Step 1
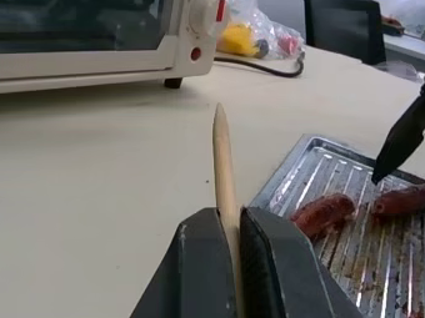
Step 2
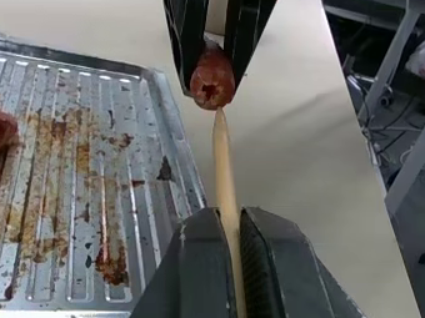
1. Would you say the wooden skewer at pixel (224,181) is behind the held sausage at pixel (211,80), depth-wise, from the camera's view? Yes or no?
No
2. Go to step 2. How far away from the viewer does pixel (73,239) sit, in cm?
About 18.5 cm.
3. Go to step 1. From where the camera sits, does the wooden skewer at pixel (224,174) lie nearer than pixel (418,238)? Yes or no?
Yes
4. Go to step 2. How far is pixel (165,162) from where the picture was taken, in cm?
Depth: 24.8 cm.
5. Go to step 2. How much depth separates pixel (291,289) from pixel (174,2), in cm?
Pixel (174,2) is farther by 10.5 cm.
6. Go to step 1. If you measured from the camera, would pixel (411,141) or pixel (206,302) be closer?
The closer one is pixel (206,302).
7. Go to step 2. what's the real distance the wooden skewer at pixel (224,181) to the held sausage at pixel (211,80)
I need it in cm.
I get 4.8 cm.
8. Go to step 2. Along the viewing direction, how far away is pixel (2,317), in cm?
The depth is 14.6 cm.
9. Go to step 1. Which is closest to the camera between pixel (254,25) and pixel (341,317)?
pixel (341,317)
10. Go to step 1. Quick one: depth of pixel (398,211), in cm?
Somewhere near 34.1 cm.
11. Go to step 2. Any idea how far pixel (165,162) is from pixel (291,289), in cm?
I'd say 18.5 cm.
